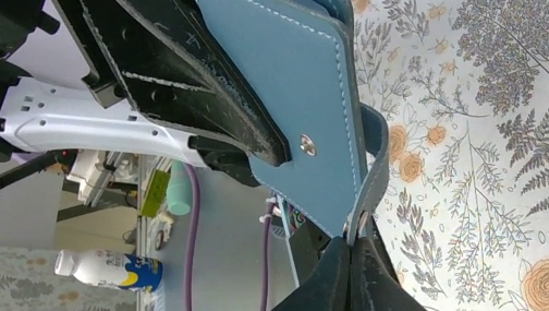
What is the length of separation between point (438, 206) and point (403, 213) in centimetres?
4.0

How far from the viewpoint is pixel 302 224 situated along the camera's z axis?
21.46 inches

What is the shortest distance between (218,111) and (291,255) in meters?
0.379

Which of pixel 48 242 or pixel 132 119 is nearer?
pixel 132 119

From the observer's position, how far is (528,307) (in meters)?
0.294

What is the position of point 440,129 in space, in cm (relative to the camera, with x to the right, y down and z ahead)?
(15.2, -2.4, 41.5)

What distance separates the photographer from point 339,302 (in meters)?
0.088

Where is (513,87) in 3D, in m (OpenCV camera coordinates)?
(0.194, -0.056, 0.361)

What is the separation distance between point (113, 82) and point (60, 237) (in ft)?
8.781

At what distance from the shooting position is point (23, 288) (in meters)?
2.159

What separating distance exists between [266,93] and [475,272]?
9.98 inches

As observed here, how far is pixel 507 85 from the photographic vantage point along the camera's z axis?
367mm

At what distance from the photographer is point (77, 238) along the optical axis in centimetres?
270.3

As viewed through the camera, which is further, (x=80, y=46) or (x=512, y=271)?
(x=512, y=271)

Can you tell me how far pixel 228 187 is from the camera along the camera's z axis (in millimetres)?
749

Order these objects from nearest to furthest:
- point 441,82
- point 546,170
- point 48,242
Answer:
point 546,170
point 441,82
point 48,242

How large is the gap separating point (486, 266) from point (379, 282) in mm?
278

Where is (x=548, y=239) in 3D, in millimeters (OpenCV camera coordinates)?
(189, 58, 297)

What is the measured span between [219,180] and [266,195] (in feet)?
0.531

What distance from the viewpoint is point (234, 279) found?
64.7cm

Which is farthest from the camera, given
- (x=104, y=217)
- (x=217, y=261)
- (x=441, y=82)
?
(x=104, y=217)

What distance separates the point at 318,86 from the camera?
0.140 meters

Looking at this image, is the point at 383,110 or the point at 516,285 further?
the point at 383,110
